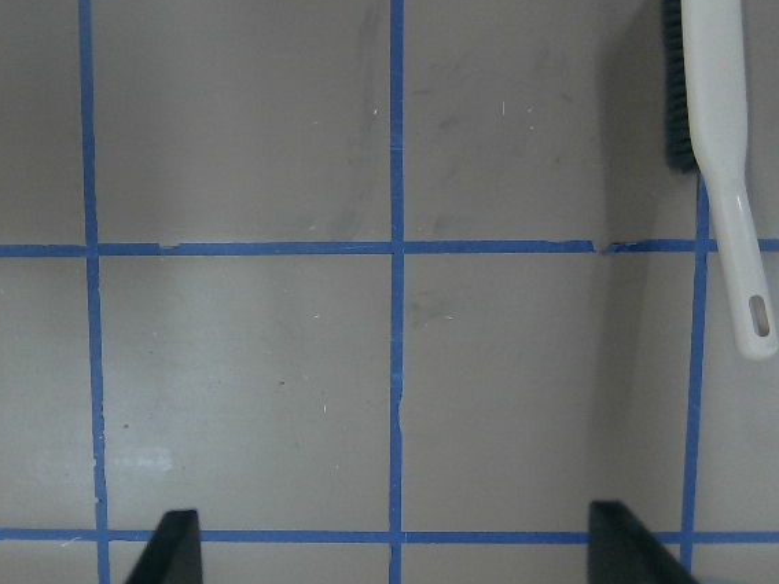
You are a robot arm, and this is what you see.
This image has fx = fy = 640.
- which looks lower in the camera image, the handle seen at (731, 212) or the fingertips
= the fingertips
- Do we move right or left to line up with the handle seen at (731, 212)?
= right
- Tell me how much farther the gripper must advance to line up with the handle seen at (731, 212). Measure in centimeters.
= 28.5
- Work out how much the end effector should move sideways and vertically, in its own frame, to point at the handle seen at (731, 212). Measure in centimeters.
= right 25.0, up 8.2
